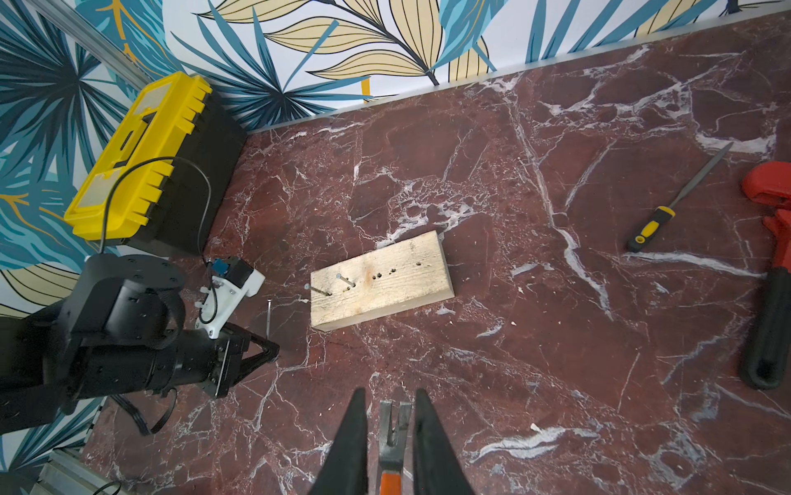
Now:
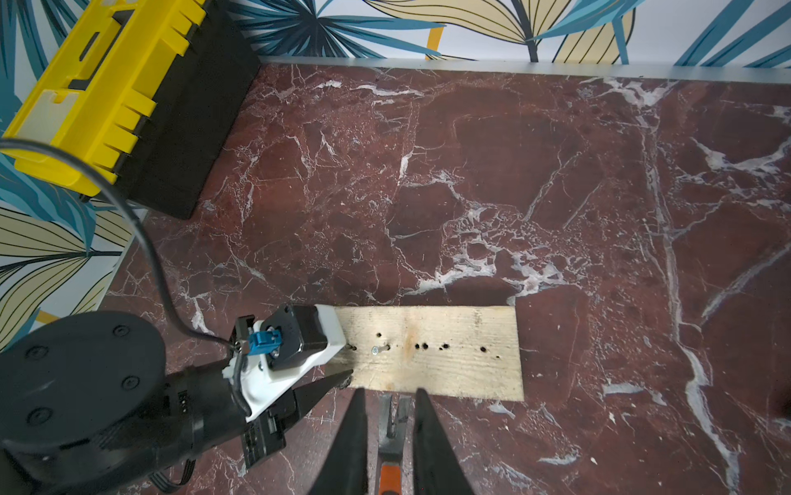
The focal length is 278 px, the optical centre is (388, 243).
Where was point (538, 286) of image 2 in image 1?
[457, 220]
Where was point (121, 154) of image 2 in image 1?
[151, 203]
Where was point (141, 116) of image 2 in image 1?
[164, 177]
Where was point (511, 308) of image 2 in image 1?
[435, 234]
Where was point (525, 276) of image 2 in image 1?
[448, 217]
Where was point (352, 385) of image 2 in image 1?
[331, 320]
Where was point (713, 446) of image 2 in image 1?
[589, 285]
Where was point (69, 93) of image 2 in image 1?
[114, 170]
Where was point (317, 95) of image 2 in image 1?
[290, 144]
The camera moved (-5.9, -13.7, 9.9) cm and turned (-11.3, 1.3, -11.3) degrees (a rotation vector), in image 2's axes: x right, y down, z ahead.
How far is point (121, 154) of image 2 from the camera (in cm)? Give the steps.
In image 1: (151, 203)
Lens distortion: small
With the camera's turn undone = (151, 203) rotated by (11.3, -1.3, 11.3) degrees = (142, 92)
Disparity in y = 92 - 154 = -62 px
Pixels from centre = 92 - 243 = -151 px
Depth = (focal length * move down - pixels from centre * move ahead) / disparity = (278 * (-13.7) - (-151) * 9.9) / (-62) = (-3808.6 - (-1494.9)) / (-62) = -2313.7 / (-62) = 37.3 cm
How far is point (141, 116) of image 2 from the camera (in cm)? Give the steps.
In image 1: (164, 177)
Lens distortion: small, but non-square pixels can throw off triangulation
Estimated depth: about 37.7 cm
